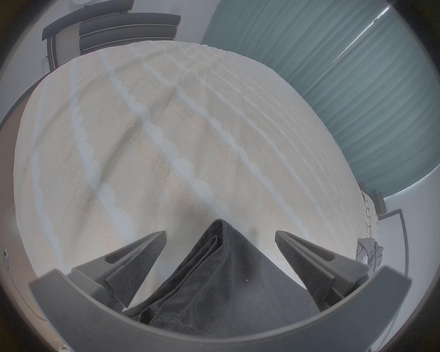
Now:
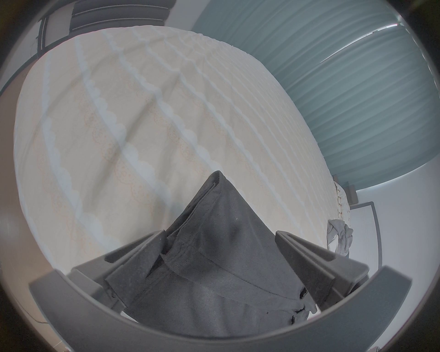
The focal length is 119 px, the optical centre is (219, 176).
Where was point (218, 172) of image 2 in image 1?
[221, 220]
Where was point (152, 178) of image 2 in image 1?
[131, 230]
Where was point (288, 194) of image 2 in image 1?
[317, 224]
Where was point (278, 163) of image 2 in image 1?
[304, 187]
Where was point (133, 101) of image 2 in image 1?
[114, 128]
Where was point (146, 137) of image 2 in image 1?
[125, 175]
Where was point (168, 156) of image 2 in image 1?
[153, 199]
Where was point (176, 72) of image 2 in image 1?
[173, 86]
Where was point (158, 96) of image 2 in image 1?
[146, 118]
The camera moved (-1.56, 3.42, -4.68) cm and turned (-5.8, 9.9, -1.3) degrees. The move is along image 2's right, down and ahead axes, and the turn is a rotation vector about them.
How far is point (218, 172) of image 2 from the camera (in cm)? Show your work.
Same point in image 1: (221, 220)
Lens distortion: small
Corrected for the turn = (221, 220) rotated by (5.8, -9.9, 1.3) degrees = (200, 207)
Shift in y = 207 - 172 = 35 px
Pixels from centre = 207 - 176 = 31 px
Depth = (focal length · move down - pixels from centre · move ahead) / shift = (119 · 3.42 - 31 · (-4.68)) / 35 = (406.98 - (-145.08)) / 35 = 552.06 / 35 = 15.8 cm
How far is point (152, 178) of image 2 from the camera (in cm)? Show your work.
Same point in image 1: (131, 230)
Lens distortion: too large to triangulate
Depth ≈ 11.7 cm
